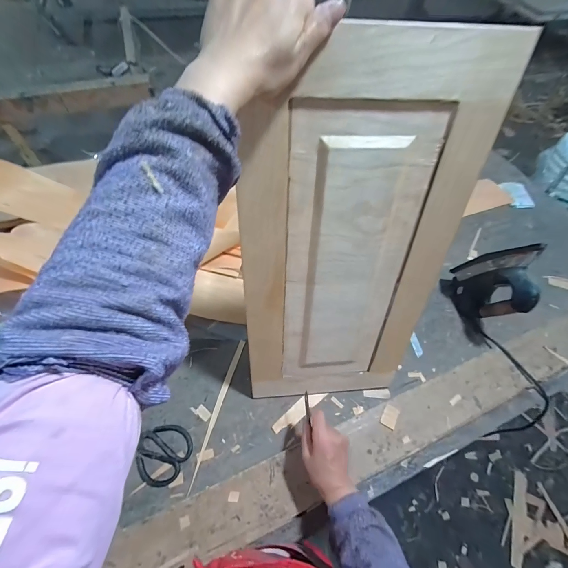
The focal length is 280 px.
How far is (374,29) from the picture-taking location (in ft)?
0.873

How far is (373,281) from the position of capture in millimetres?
454

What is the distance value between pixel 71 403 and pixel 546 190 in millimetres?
1958

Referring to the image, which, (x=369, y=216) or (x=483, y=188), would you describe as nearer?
(x=369, y=216)

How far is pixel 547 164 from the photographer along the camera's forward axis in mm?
1423

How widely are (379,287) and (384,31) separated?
1.047 ft

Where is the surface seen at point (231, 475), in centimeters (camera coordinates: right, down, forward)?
(-10.3, 37.5, 55.6)

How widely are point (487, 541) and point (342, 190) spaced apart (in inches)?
69.79

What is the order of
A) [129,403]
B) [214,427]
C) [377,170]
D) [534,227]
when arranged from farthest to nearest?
[534,227]
[214,427]
[377,170]
[129,403]

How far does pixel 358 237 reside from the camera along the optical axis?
0.402 meters

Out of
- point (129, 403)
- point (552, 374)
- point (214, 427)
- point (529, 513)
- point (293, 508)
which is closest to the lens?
point (129, 403)

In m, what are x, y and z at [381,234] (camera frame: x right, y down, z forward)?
(0.137, -0.070, 0.400)

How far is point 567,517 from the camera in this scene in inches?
52.23

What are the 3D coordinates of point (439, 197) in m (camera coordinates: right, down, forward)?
(0.204, -0.114, 0.374)

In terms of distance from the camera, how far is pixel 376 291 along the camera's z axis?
0.471 m

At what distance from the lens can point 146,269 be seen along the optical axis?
0.576ft

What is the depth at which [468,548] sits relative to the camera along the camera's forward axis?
1.247 metres

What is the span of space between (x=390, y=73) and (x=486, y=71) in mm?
103

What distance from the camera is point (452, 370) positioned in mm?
682

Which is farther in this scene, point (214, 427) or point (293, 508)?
point (214, 427)

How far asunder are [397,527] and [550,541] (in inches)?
27.23

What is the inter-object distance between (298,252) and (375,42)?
0.240 m
